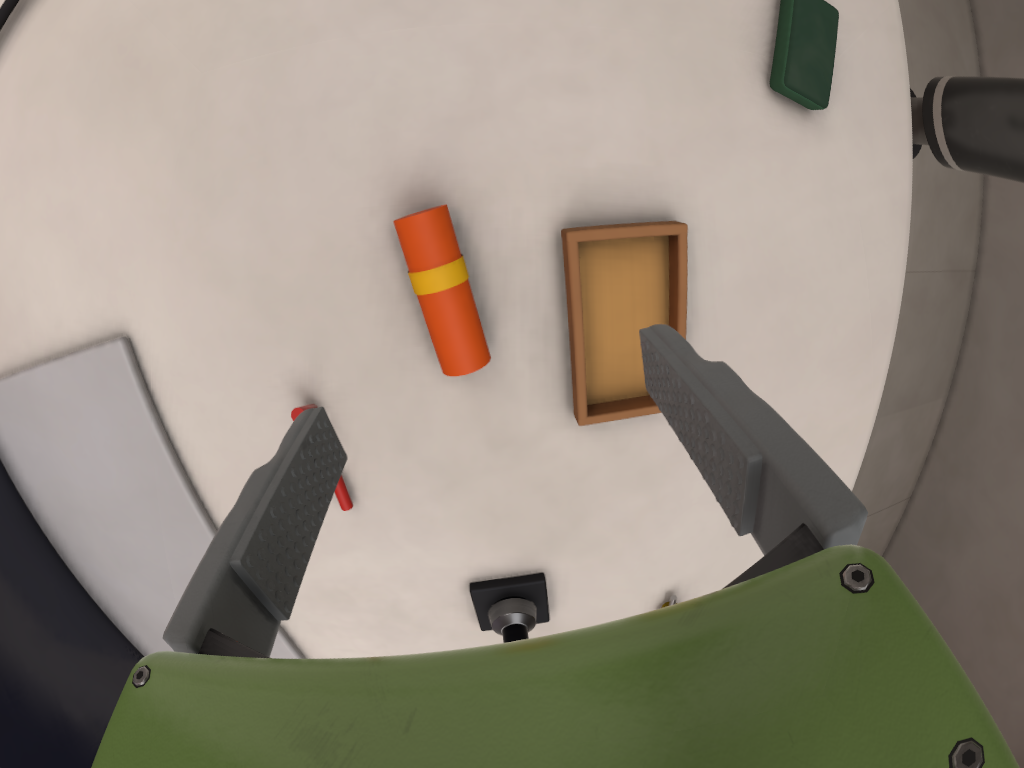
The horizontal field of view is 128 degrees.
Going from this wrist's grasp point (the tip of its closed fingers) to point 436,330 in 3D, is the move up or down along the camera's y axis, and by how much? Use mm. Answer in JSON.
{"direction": "up", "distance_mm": 39}

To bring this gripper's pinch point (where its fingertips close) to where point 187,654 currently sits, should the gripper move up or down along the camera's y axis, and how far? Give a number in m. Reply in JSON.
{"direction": "down", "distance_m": 0.036}

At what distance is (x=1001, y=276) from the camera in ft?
3.450

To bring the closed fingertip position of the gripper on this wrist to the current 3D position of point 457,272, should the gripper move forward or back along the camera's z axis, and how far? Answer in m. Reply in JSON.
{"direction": "forward", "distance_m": 0.136}

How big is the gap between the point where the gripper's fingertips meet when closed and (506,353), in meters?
0.199

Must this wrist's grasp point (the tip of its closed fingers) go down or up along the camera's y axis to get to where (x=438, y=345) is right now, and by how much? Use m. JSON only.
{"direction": "up", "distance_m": 0.030}

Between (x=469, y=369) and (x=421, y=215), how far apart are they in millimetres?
106

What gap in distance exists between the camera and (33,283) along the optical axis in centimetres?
25.7

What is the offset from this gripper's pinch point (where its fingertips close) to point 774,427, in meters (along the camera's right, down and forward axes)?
(0.061, 0.004, -0.065)

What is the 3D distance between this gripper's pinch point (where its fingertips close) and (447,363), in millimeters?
165

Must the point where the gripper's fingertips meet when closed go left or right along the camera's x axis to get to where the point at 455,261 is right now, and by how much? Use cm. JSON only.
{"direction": "left", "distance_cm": 2.6}

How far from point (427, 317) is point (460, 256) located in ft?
0.148

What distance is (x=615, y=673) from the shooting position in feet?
0.123

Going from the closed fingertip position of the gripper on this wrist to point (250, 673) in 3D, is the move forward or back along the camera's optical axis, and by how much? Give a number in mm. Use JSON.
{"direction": "back", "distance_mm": 102}

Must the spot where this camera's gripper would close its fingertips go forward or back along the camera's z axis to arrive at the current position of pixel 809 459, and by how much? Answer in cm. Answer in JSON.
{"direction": "back", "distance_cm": 7.6}

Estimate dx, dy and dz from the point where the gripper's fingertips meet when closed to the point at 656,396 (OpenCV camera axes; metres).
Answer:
(0.053, -0.001, -0.012)

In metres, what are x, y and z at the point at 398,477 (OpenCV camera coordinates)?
(-0.098, 0.080, 0.382)

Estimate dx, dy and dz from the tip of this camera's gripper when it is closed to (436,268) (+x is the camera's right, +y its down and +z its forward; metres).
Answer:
(-0.037, -0.075, 0.128)

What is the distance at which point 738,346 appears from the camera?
36.0 cm

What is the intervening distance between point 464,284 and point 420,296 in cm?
2.9
